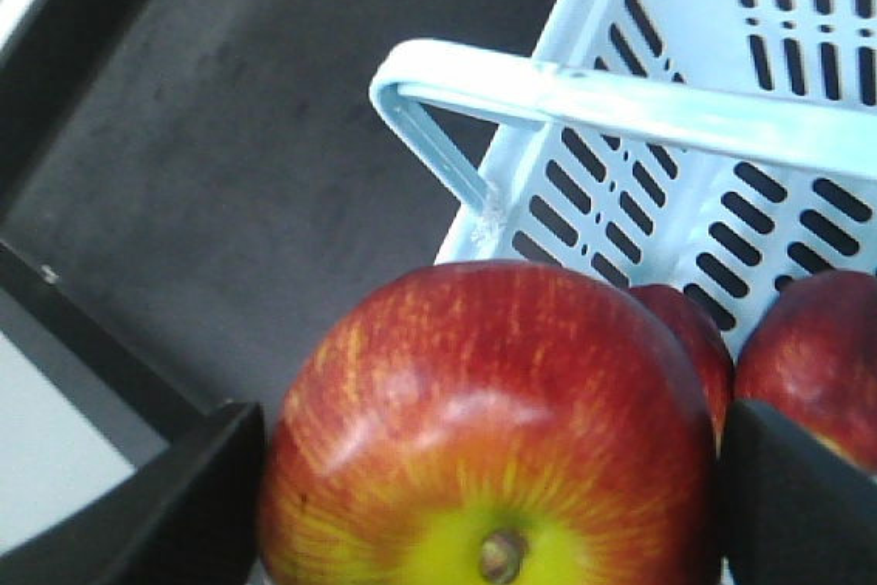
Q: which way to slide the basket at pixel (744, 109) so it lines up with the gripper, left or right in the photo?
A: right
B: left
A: B
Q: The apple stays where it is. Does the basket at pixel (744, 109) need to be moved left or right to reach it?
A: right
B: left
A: B
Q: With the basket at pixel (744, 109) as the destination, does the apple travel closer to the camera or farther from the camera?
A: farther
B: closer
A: A
